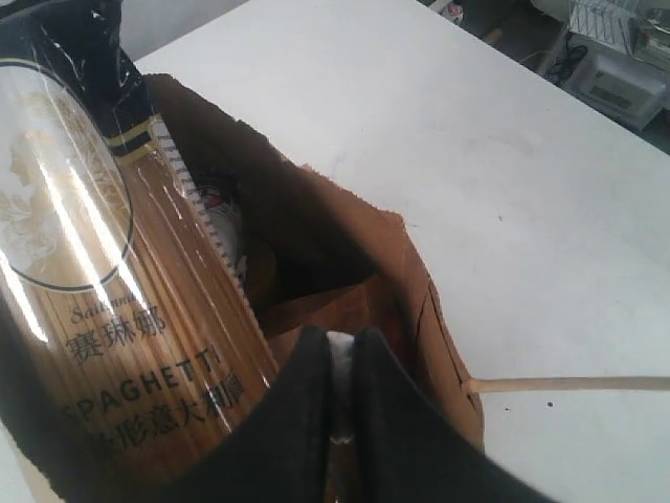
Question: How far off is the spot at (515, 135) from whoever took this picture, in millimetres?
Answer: Looks like 645 millimetres.

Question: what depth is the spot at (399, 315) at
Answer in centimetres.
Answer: Somewhere near 26.0 centimetres.

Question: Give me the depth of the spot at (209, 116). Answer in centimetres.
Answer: Approximately 25.2 centimetres.

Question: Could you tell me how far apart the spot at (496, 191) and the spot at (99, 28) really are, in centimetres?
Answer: Straight line: 48.9 centimetres.

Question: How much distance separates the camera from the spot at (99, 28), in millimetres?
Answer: It's roughly 181 millimetres from the lens.

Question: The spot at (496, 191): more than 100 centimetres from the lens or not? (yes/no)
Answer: No.

